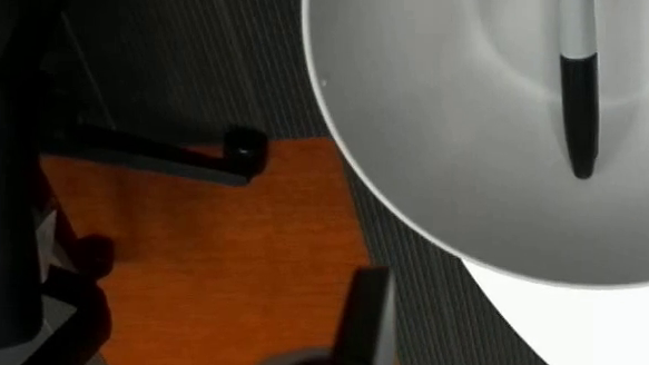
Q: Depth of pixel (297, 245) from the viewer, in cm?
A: Approx. 131.3 cm
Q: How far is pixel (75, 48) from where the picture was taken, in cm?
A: Approx. 124.3 cm
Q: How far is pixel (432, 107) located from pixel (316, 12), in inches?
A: Approx. 3.0 in
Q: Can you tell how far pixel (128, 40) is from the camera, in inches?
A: Approx. 47.6 in
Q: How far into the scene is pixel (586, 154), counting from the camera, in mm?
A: Approx. 306 mm
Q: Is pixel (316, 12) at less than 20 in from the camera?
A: Yes
